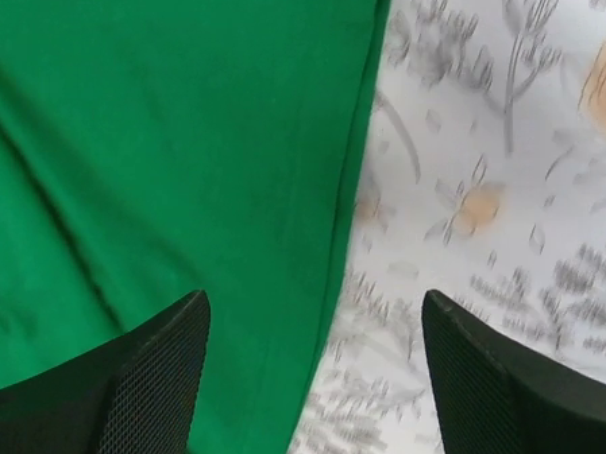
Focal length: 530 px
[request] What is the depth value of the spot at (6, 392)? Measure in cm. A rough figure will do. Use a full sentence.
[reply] From the lens, the spot at (6, 392) is about 8 cm away.
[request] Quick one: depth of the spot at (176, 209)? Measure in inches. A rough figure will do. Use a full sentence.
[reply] Relative to the camera, the spot at (176, 209) sits at a depth of 9 in.
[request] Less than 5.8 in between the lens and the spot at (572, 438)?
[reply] Yes.
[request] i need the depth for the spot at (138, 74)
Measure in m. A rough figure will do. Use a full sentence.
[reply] The range from the camera to the spot at (138, 74) is 0.21 m.
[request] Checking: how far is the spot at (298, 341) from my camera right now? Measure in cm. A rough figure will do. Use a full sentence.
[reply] Measured from the camera, the spot at (298, 341) is 23 cm away.
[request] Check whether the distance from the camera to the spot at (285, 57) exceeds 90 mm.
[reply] Yes.
